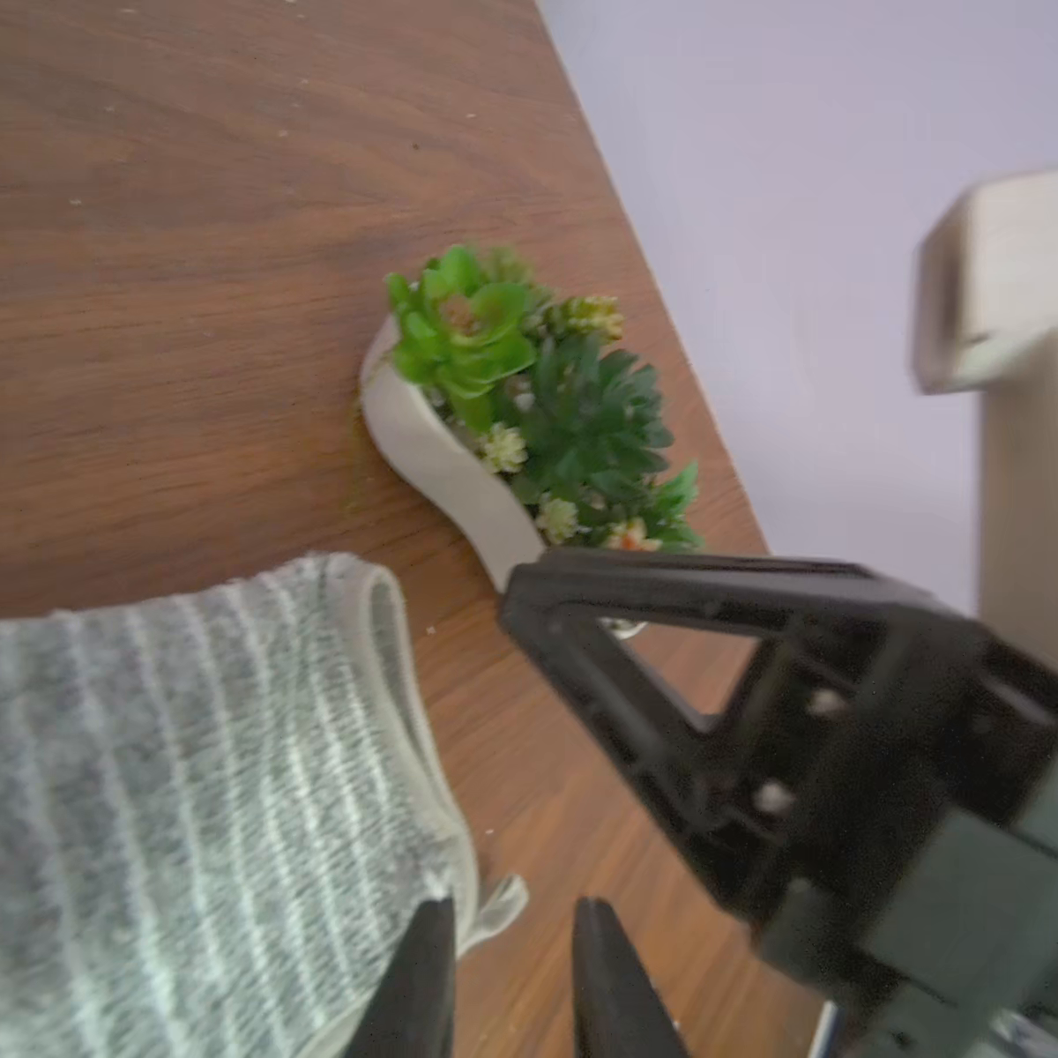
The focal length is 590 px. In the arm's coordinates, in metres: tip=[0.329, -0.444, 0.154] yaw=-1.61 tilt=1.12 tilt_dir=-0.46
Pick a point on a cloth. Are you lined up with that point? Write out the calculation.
Cloth: pixel (175, 817)
Spot straight below the gripper: (271, 892)
Error right in the image ≈ -0.030 m
Error up in the image ≈ 0.015 m
Image right, in the arm's axes = (cos(yaw), sin(yaw)) = (cos(-1.61), sin(-1.61)) = (-0.039, -0.999)
Image up, in the arm's axes = (-sin(yaw), cos(yaw)) = (0.999, -0.039)
Move = error right × image right + error up × image up = -0.030 × (-0.039, -0.999) + 0.015 × (0.999, -0.039) = (0.016, 0.029) m
Goal = tip + move = (0.329, -0.444) + (0.016, 0.029) = (0.345, -0.415) m
Length of the move = √(0.016² + 0.029²) = 0.033 m
Lined up (within 0.02 m)? 0.033 ≥ 0.02, so no
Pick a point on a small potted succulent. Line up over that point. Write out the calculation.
Small potted succulent: pixel (510, 406)
Spot straight below the gripper: (271, 892)
Error right in the image ≈ 0.041 m
Error up in the image ≈ 0.147 m
Image right, in the arm's axes = (cos(yaw), sin(yaw)) = (cos(-1.61), sin(-1.61)) = (-0.039, -0.999)
Image up, in the arm's axes = (-sin(yaw), cos(yaw)) = (0.999, -0.039)
Move = error right × image right + error up × image up = 0.041 × (-0.039, -0.999) + 0.147 × (0.999, -0.039) = (0.145, -0.047) m
Goal = tip + move = (0.329, -0.444) + (0.145, -0.047) = (0.474, -0.491) m
Length of the move = √(0.145² + (-0.047)²) = 0.152 m
Lined up to begin with (within 0.02 m)? 0.152 ≥ 0.02, so no
